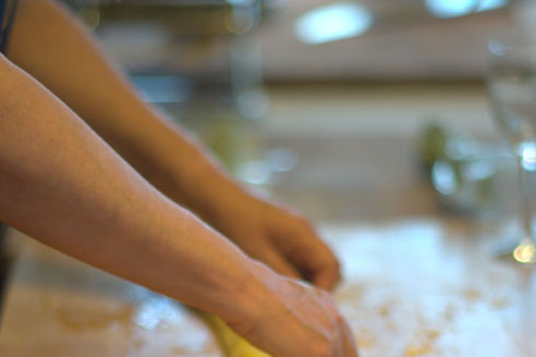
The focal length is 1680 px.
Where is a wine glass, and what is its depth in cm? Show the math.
Location: (525, 124)
Endpoints: (521, 46), (530, 262)
Size in pixels = √((530 − 521)² + (262 − 46)²) = 216 px
Real size ≈ 20.0 cm
Depth = focal length × real size ÷ size in pixels = 1680 × 20.0 ÷ 216 = 155.6 cm
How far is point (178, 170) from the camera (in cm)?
145.0
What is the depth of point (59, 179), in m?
1.167
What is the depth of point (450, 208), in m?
1.713
